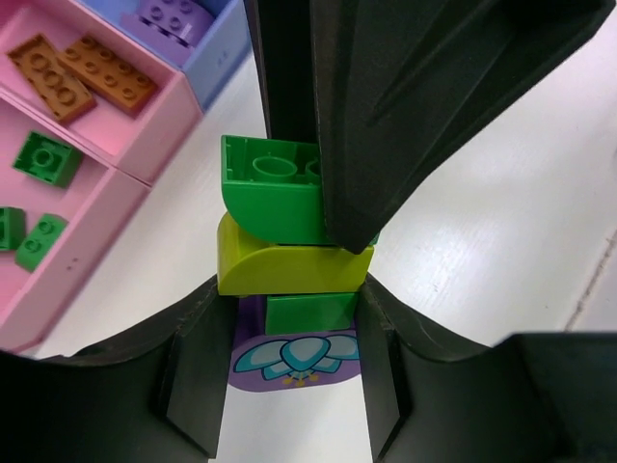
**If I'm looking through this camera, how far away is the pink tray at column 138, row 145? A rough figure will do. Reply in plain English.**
Roughly 24 cm.

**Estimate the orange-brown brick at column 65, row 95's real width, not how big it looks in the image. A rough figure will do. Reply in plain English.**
roughly 3 cm

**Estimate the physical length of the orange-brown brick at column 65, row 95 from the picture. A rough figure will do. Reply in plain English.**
7 cm end to end.

